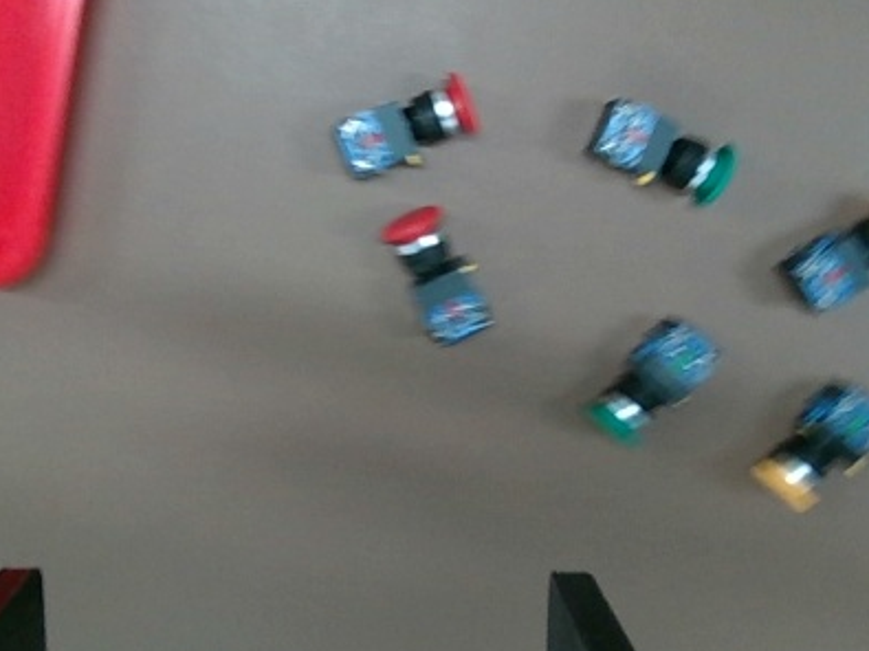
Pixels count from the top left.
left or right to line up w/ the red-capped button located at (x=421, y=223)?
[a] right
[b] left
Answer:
[a]
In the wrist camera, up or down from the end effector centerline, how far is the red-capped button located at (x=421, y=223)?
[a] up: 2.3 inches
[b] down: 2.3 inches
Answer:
[a]
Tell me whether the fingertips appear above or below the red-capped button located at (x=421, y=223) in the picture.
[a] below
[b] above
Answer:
[a]
